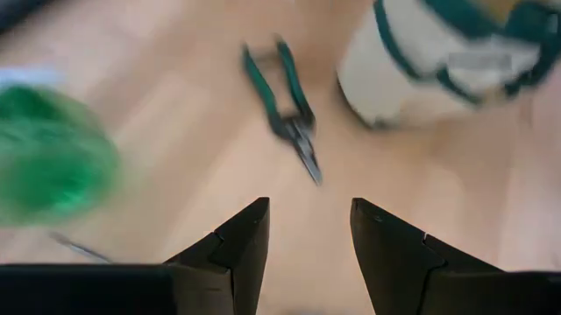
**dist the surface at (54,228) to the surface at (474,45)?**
approx. 350mm

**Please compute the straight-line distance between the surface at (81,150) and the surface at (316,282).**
approx. 231mm

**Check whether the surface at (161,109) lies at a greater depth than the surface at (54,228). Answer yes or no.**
yes

